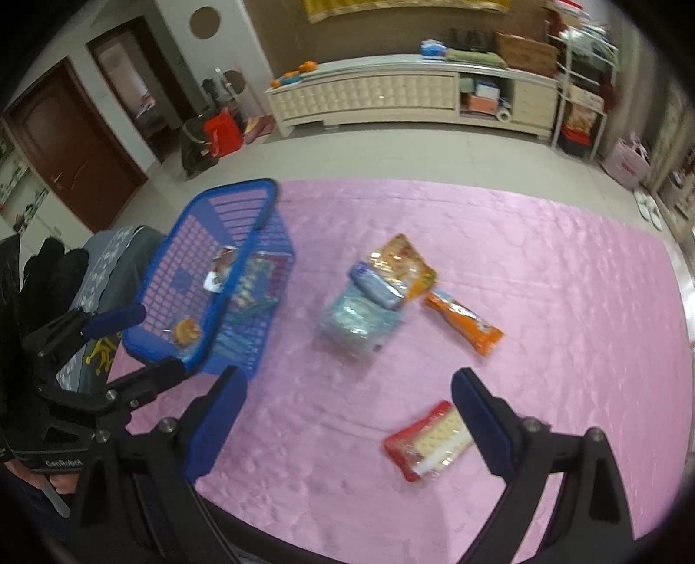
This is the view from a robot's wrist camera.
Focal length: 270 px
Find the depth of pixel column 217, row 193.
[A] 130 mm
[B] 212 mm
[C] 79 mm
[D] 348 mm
[D]
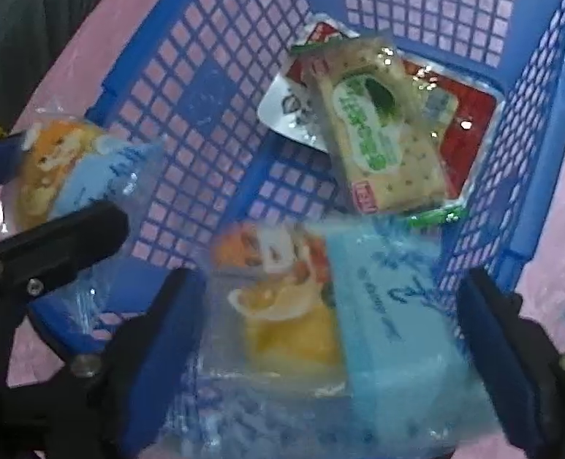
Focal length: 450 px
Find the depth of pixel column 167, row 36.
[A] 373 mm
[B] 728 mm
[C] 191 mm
[C]
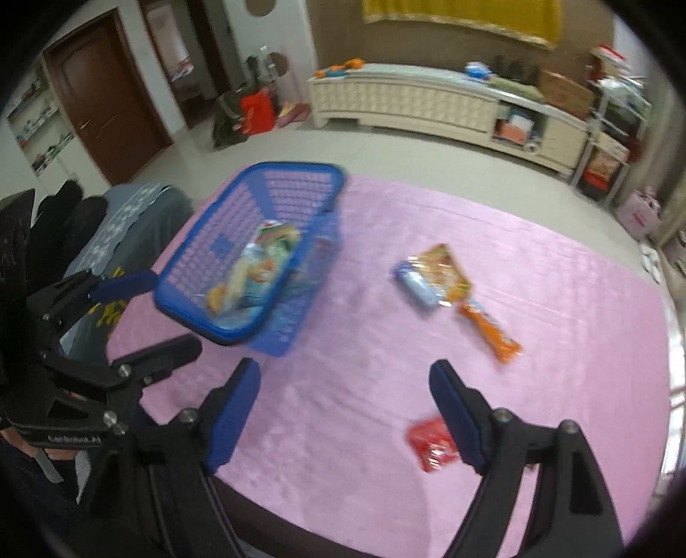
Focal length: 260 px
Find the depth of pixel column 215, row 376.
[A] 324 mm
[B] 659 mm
[A]
